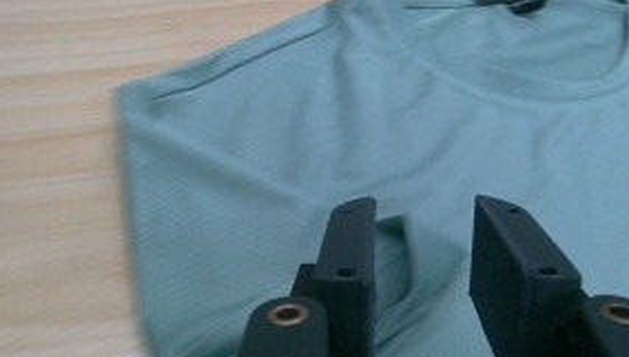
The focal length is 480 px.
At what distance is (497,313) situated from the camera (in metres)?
0.08

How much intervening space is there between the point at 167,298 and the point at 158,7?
0.15 meters

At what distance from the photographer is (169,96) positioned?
21.6cm

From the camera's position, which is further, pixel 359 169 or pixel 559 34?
pixel 559 34

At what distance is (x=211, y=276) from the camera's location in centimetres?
17.4

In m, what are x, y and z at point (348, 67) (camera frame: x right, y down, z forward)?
(0.018, -0.054, 0.238)

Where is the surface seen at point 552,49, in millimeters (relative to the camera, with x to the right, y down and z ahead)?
(137, -74, 265)

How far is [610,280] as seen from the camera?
183mm

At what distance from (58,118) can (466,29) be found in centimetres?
20.5

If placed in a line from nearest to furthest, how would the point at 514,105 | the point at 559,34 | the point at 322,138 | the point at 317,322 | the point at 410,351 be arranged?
the point at 317,322 < the point at 410,351 < the point at 322,138 < the point at 514,105 < the point at 559,34

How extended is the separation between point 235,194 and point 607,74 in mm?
218

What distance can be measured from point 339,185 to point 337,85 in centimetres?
5.7

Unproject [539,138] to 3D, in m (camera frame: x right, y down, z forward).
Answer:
(0.110, -0.020, 0.225)

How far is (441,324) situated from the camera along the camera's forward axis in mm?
169

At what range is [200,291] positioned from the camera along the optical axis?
0.17 meters

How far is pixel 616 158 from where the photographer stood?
0.22 meters

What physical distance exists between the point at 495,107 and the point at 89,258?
18.9 centimetres

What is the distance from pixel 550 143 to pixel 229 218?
156 millimetres

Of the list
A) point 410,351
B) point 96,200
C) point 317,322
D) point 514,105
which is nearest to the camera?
point 317,322

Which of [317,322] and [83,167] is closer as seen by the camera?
[317,322]

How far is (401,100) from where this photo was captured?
230 mm

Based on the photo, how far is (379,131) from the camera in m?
0.22
